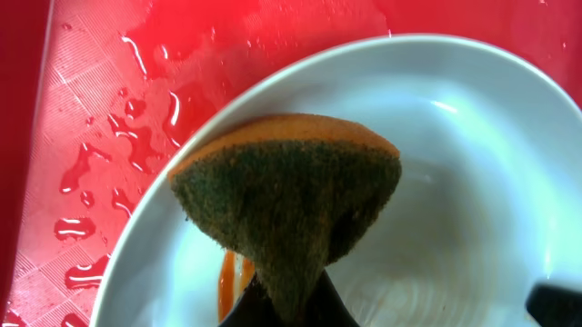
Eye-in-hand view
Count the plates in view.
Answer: There is one plate.
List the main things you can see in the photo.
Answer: Sponge, white plate, red surface, water drops, black gripper tips
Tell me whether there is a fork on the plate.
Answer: No, there is no fork on the plate.
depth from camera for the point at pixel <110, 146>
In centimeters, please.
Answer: about 8.2 cm
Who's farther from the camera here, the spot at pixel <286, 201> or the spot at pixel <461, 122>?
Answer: the spot at pixel <461, 122>
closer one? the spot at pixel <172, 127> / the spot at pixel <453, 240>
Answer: the spot at pixel <172, 127>
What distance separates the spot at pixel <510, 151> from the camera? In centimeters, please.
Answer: about 10.9 cm
